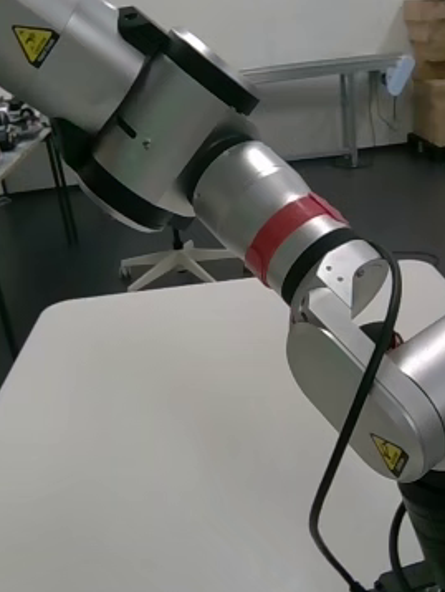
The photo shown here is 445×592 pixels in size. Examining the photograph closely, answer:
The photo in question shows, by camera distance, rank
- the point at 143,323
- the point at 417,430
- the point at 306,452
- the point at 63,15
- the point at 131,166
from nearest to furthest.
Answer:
the point at 417,430 → the point at 63,15 → the point at 131,166 → the point at 306,452 → the point at 143,323

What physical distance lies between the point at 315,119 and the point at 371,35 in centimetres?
69.6

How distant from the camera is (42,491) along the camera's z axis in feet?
2.441

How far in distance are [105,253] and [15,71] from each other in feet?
10.399

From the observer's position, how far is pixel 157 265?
299.7cm

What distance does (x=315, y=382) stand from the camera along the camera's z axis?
368 millimetres

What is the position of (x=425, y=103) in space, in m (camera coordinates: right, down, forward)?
(1.402, -1.329, 4.405)

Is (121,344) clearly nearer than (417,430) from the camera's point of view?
No

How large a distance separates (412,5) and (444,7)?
0.685 feet

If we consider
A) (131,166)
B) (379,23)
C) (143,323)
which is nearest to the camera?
(131,166)

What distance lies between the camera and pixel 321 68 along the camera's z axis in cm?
442.3

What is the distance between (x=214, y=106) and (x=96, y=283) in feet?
9.251

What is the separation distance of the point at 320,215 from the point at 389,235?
308.1cm

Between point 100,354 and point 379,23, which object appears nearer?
point 100,354

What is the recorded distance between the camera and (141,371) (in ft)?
3.190

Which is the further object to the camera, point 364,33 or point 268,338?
point 364,33

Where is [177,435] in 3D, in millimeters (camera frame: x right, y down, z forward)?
(-55, 173, 810)

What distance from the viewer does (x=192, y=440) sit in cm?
79.5

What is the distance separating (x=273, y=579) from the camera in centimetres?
58.3

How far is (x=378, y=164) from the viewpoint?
462.1 centimetres

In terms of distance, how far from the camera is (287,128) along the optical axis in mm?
4730

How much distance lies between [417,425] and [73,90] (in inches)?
11.01

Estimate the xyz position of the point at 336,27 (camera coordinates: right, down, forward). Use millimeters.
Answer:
(803, -1889, 4523)
